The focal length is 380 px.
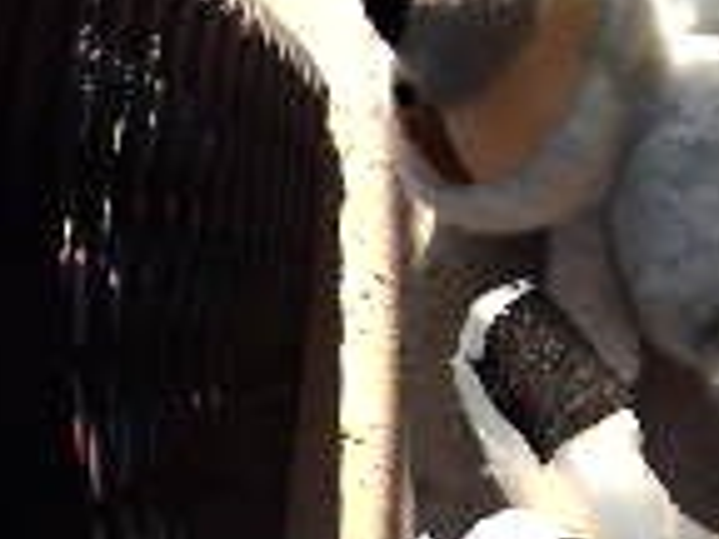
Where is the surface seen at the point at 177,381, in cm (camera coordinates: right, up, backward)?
(-4.8, -2.8, -8.8)

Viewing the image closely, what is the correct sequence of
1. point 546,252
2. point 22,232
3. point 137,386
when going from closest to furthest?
point 22,232 → point 137,386 → point 546,252

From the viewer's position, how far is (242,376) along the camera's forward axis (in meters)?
0.12

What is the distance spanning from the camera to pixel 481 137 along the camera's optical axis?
8.1 centimetres

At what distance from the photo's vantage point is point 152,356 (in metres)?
0.08

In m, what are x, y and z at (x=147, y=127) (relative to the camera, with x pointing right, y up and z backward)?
(-0.044, 0.034, -0.075)

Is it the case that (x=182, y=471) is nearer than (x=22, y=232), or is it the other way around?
(x=22, y=232)

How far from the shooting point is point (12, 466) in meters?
0.04

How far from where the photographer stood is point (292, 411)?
155mm

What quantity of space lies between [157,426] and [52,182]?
0.210 ft

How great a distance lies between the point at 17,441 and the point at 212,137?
0.09 meters

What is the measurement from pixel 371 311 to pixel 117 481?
0.11 metres

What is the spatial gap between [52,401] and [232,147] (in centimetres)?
8.0

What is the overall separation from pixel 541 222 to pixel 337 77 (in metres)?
0.11

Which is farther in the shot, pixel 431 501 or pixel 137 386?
pixel 431 501

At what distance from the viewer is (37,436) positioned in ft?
0.16

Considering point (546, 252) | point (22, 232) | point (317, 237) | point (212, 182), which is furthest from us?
point (317, 237)

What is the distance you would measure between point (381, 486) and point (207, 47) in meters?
0.17

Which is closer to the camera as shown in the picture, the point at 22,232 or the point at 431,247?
the point at 22,232

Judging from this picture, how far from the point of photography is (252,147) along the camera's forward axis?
0.11 metres

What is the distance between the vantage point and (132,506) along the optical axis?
7.1 cm

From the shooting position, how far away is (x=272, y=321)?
134 millimetres

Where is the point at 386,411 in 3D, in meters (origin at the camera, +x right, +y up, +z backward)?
(0.012, -0.056, -0.145)
